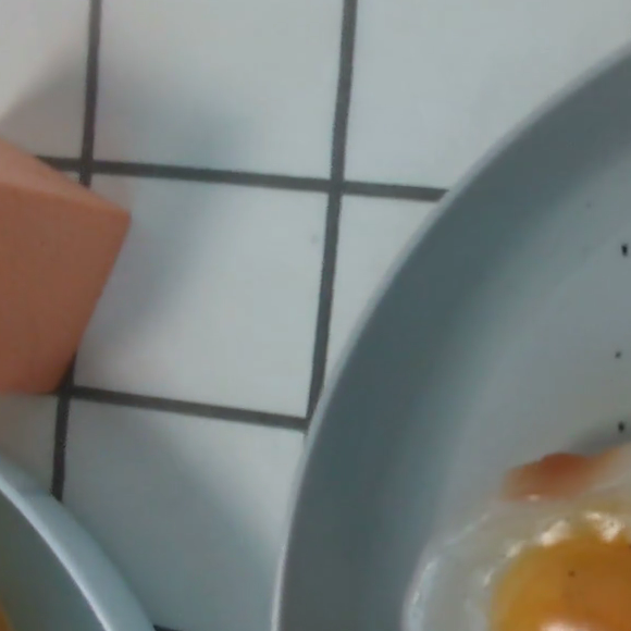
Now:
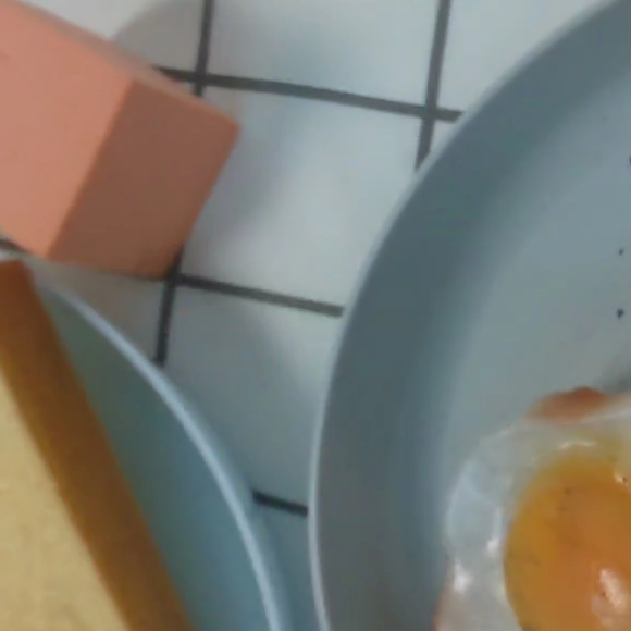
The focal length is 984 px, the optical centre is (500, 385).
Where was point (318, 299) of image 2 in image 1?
[235, 406]
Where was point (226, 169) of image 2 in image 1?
[121, 266]
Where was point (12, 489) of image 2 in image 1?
out of view
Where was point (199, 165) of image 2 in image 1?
[86, 266]
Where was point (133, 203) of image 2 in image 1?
[5, 317]
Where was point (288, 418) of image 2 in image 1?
[206, 545]
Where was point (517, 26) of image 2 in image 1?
[432, 87]
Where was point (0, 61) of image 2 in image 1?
out of view
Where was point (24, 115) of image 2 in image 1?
out of view
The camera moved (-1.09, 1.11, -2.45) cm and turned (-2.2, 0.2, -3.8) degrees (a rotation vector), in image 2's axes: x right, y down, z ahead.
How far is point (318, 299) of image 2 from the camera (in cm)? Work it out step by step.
Match in image 1: (235, 406)
Lens distortion: small
With the camera's turn undone = (235, 406) rotated by (2.2, -0.2, 3.8) degrees = (232, 350)
Shift in x = 232 - 318 = -86 px
Pixels from centre = 232 - 500 = -268 px
Depth = (focal length * move right - pixels from centre * move ahead) / shift = (984 * (-1.09) - (-268) * (-2.45)) / (-86) = (-1072.56 - 656.6) / (-86) = -1729.16 / (-86) = 20.1 cm
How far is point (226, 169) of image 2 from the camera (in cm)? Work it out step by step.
Match in image 1: (121, 266)
Lens distortion: small
With the camera's turn undone = (121, 266) rotated by (2.2, -0.2, 3.8) degrees = (125, 202)
Shift in x = 125 - 226 = -101 px
Pixels from centre = 125 - 500 = -375 px
Depth = (focal length * move right - pixels from centre * move ahead) / shift = (984 * (-1.09) - (-375) * (-2.45)) / (-101) = (-1072.56 - 918.75) / (-101) = -1991.31 / (-101) = 19.7 cm
